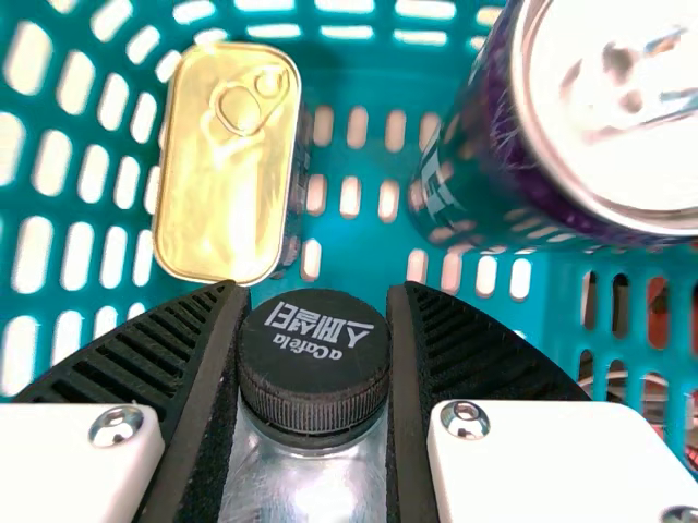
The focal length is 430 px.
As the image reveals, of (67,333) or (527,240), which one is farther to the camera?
(67,333)

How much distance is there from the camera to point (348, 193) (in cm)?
22.3

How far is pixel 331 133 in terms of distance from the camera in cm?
22.3

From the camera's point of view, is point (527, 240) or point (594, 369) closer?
point (527, 240)

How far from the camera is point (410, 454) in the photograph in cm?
6.8

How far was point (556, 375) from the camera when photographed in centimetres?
8.5

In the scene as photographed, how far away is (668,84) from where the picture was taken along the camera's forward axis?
0.230 ft

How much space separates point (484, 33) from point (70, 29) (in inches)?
6.35

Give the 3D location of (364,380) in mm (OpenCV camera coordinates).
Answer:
(4, 28, 95)

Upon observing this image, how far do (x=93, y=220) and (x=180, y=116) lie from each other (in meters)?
0.055

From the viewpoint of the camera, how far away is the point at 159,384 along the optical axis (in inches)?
3.23

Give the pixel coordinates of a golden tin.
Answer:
(224,163)

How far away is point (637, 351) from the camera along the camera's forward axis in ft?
0.510

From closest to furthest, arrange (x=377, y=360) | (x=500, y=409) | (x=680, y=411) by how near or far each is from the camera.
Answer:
1. (x=500, y=409)
2. (x=377, y=360)
3. (x=680, y=411)

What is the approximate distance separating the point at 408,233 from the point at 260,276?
0.085 metres

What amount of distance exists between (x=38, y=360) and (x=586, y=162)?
0.574ft

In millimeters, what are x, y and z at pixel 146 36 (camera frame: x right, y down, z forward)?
(-84, -90, 174)

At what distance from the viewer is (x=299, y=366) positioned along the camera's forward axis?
98 mm
